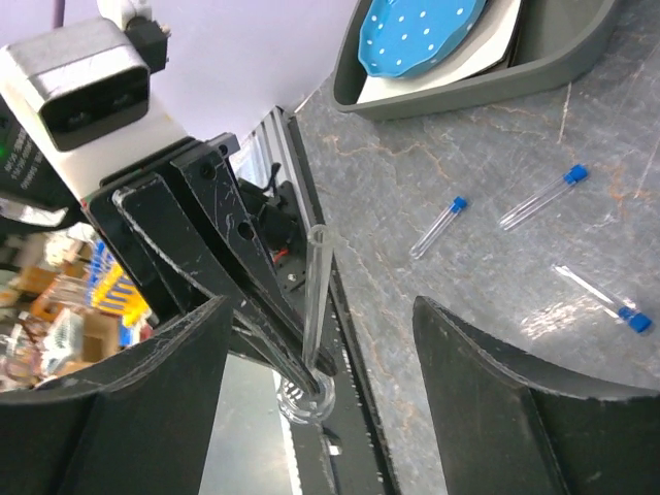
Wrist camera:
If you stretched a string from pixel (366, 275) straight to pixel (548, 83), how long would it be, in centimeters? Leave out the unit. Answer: 28.1
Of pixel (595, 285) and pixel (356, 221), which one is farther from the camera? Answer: pixel (356, 221)
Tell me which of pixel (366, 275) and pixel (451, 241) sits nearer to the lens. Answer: pixel (451, 241)
